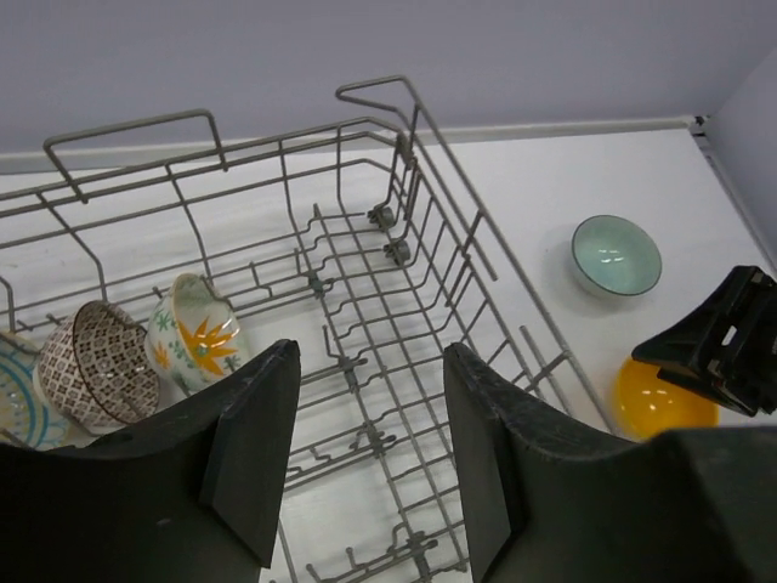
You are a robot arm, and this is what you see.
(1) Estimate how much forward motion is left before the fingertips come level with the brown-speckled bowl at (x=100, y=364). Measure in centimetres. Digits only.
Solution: 15.3
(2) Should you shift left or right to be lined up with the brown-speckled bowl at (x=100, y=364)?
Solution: left
